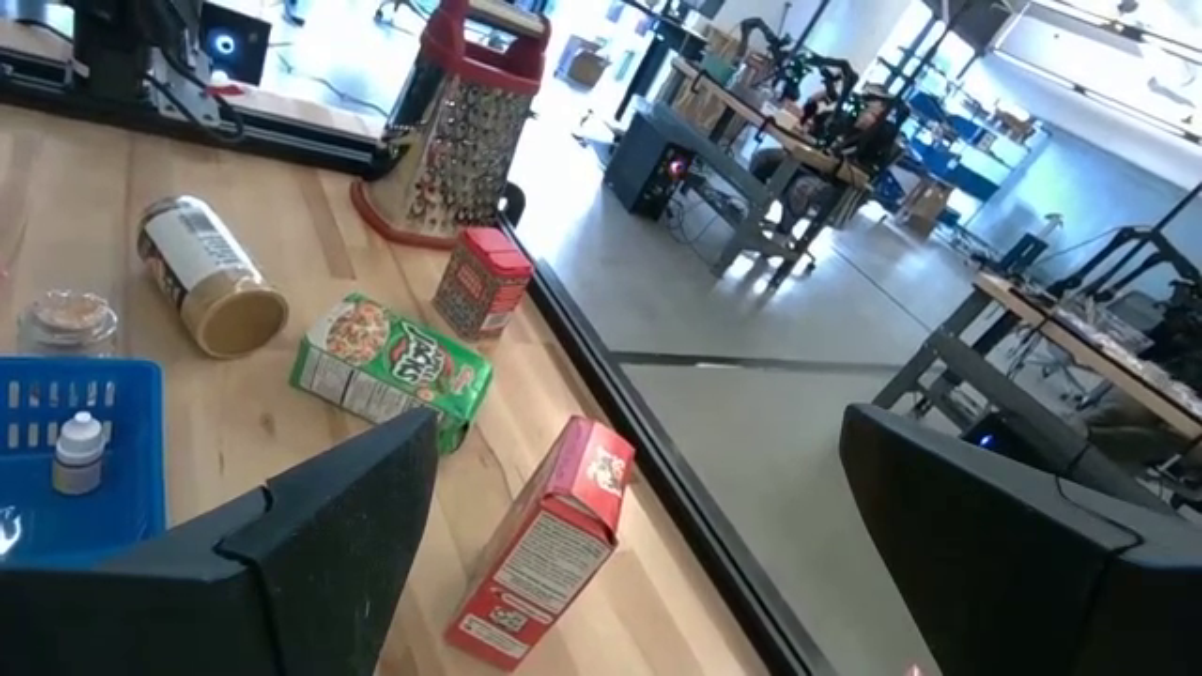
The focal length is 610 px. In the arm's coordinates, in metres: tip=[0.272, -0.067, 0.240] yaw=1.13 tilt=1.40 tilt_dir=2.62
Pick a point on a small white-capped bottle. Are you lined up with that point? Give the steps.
Small white-capped bottle: at (81, 432)
Where the gripper would land if it went straight down: below the image
Error right in the image ≈ -0.186 m
Error up in the image ≈ 0.134 m
Image right, in the arm's axes = (cos(yaw), sin(yaw)) = (cos(1.13), sin(1.13)) = (0.427, 0.904)
Image up, in the arm's axes = (-sin(yaw), cos(yaw)) = (-0.904, 0.427)
Move = error right × image right + error up × image up = -0.186 × (0.427, 0.904) + 0.134 × (-0.904, 0.427) = (-0.201, -0.111) m
Goal = tip + move = (0.272, -0.067) + (-0.201, -0.111) = (0.071, -0.178) m
Length of the move = √((-0.201)² + (-0.111)²) = 0.230 m
Lined up (within 0.02 m)? 0.230 ≥ 0.02, so no
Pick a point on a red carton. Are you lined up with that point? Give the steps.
Red carton: at (553, 543)
Where the gripper would land if it went straight down: below the image
Error right in the image ≈ 0.035 m
Error up in the image ≈ 0.108 m
Image right, in the arm's axes = (cos(yaw), sin(yaw)) = (cos(1.13), sin(1.13)) = (0.427, 0.904)
Image up, in the arm's axes = (-sin(yaw), cos(yaw)) = (-0.904, 0.427)
Move = error right × image right + error up × image up = 0.035 × (0.427, 0.904) + 0.108 × (-0.904, 0.427) = (-0.083, 0.078) m
Goal = tip + move = (0.272, -0.067) + (-0.083, 0.078) = (0.189, 0.011) m
Length of the move = √((-0.083)² + 0.078²) = 0.114 m
Lined up (within 0.02 m)? 0.114 ≥ 0.02, so no
